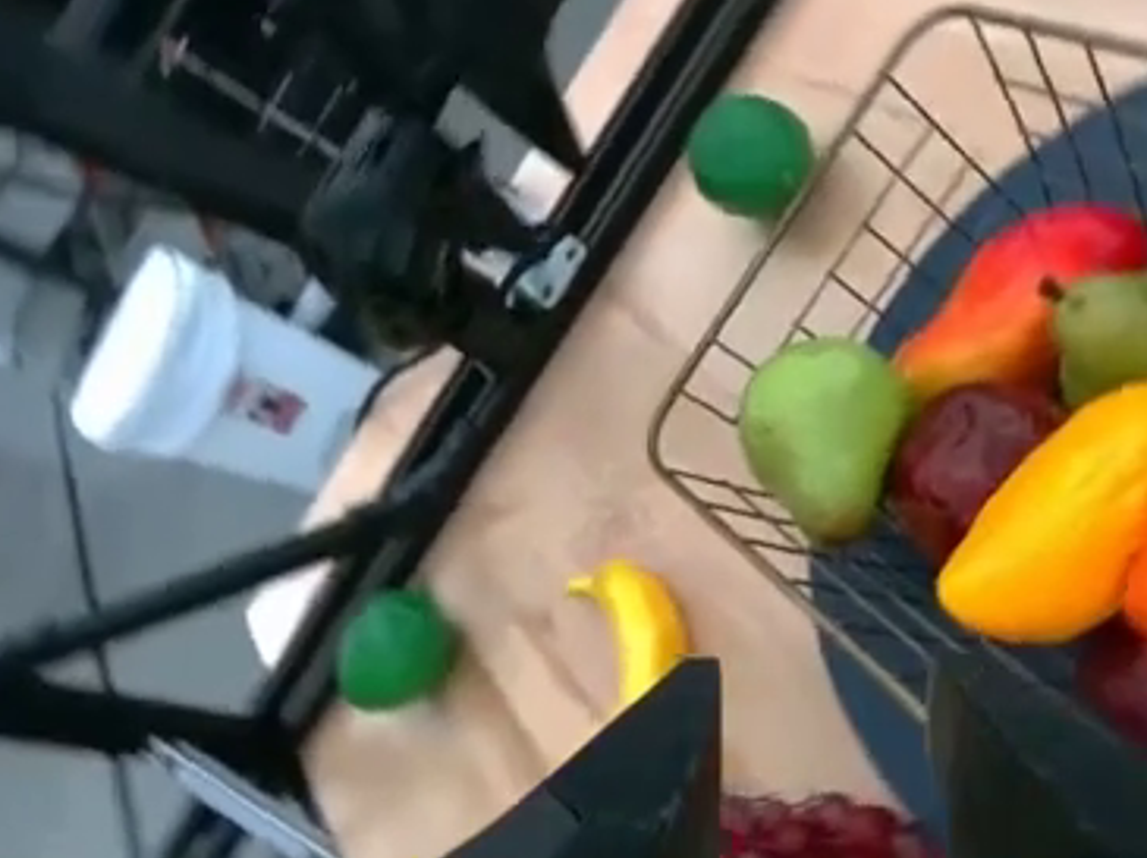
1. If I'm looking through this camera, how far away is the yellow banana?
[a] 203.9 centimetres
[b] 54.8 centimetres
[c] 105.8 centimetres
[b] 54.8 centimetres
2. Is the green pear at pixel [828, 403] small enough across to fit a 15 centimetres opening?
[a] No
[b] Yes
[b] Yes
